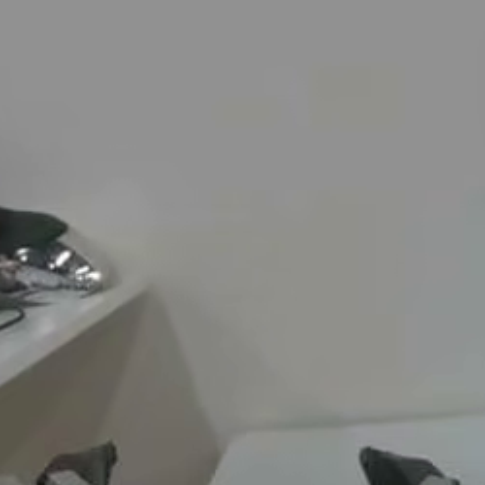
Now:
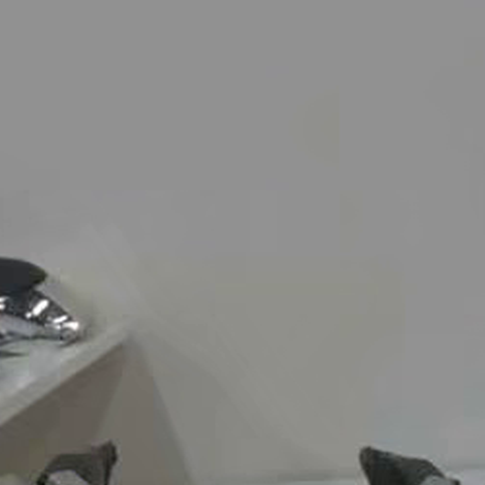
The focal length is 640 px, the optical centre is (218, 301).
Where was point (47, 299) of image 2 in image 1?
[69, 250]
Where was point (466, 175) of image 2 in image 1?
[484, 120]
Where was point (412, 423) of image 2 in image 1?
[428, 369]
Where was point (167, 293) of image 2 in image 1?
[186, 244]
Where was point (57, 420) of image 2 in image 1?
[80, 370]
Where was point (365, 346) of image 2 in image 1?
[382, 293]
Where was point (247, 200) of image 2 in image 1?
[264, 150]
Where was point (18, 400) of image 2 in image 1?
[46, 343]
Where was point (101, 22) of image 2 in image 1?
out of view
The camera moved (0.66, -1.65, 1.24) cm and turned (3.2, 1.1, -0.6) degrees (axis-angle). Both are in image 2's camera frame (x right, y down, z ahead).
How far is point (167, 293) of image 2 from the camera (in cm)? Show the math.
Match in image 1: (186, 244)
Lens distortion: small
Corrected for the turn = (186, 244) rotated by (-3.2, -1.1, 0.6) degrees = (174, 279)
Parallax in y = 279 - 293 = -14 px
Pixels from centre = 279 - 301 = -22 px
Depth = (focal length * move down - pixels from centre * move ahead) / parallax = (640 * (-1.65) - (-22) * 1.24) / (-14) = (-1056 - (-27.28)) / (-14) = -1028.72 / (-14) = 73.5 cm
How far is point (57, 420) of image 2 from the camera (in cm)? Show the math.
Match in image 1: (80, 370)
Lens distortion: small
Corrected for the turn = (80, 370) rotated by (-3.2, -1.1, 0.6) degrees = (65, 405)
Parallax in y = 405 - 420 = -15 px
Pixels from centre = 405 - 301 = 104 px
Depth = (focal length * move down - pixels from centre * move ahead) / parallax = (640 * (-1.65) - 104 * 1.24) / (-15) = (-1056 - 128.96) / (-15) = -1184.96 / (-15) = 79.0 cm
